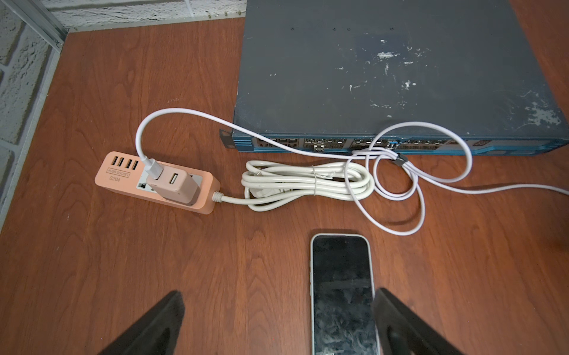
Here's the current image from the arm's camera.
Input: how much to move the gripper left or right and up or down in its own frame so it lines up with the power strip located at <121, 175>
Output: 8.3 inches to the left, then 0.9 inches down
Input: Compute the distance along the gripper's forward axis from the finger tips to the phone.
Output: ~2.7 inches
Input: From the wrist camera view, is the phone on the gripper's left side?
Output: no
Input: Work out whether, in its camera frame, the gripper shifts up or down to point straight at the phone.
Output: down
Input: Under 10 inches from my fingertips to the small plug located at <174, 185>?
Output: yes
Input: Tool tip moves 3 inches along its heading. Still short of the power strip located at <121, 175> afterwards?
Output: yes
